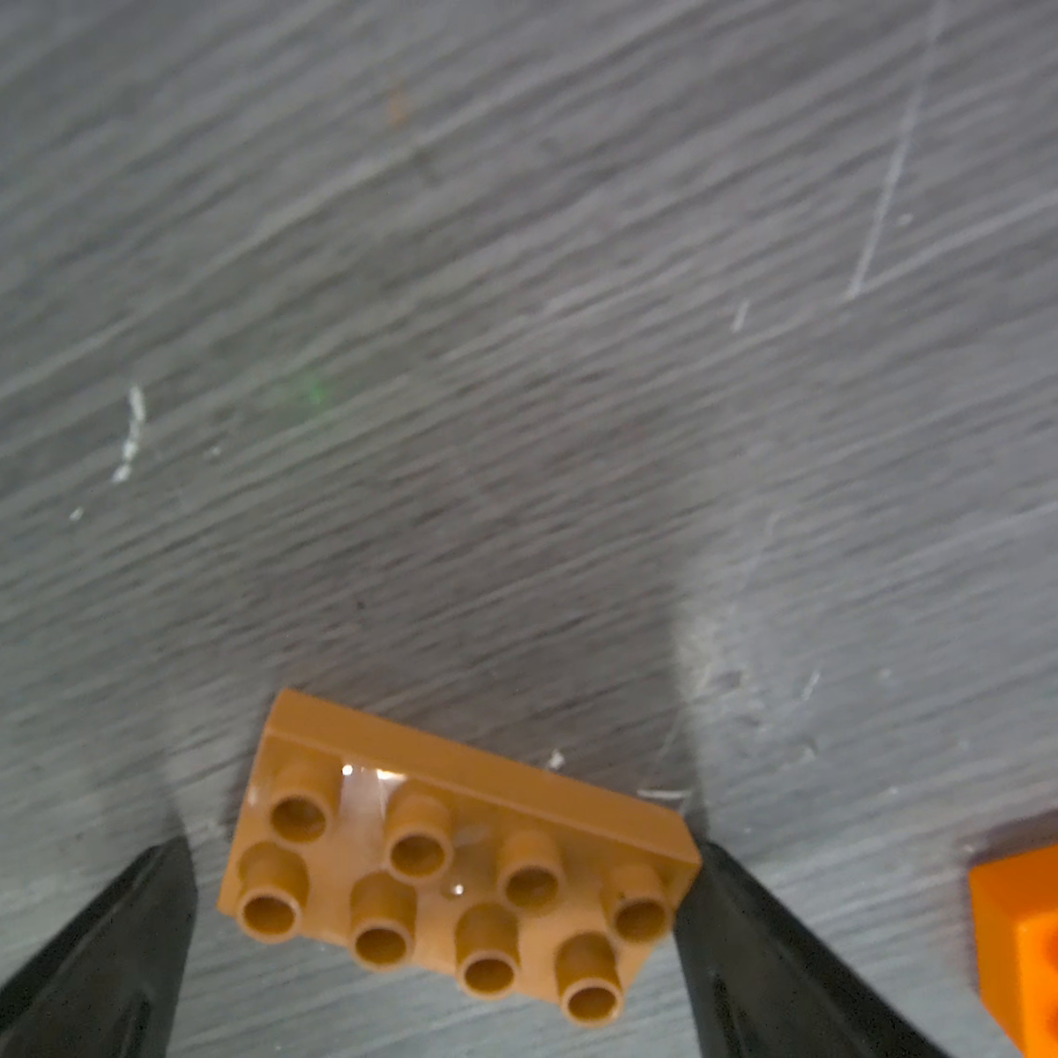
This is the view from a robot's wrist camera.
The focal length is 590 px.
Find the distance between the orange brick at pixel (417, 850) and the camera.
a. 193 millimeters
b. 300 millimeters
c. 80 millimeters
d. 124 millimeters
c
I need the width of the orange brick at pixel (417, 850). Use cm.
3.2 centimeters
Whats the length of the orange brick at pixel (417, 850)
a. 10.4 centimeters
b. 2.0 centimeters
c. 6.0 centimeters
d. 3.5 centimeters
c
